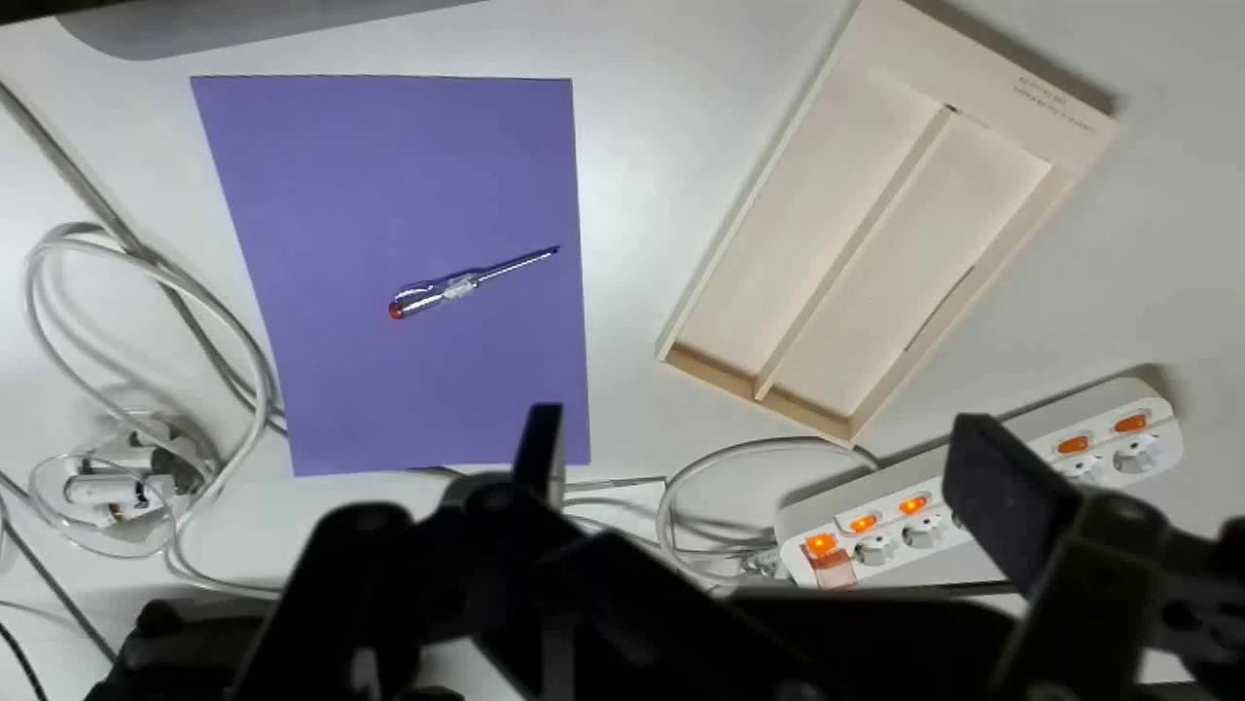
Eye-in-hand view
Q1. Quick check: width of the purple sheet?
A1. 0.257 m

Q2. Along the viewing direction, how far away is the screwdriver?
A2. 0.546 m

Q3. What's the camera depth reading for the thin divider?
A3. 0.511 m

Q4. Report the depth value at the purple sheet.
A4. 0.600 m

